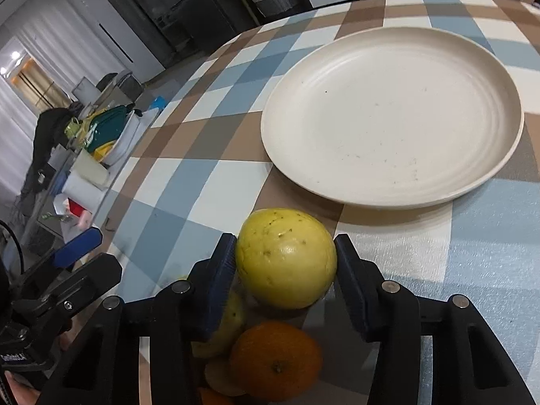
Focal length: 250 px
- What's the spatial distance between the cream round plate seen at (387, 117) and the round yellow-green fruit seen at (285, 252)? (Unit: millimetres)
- 131 millimetres
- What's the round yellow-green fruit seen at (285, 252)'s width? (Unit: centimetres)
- 4.6 centimetres
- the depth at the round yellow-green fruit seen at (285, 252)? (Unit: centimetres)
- 9.9 centimetres
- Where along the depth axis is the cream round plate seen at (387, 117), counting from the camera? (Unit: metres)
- 0.170 metres
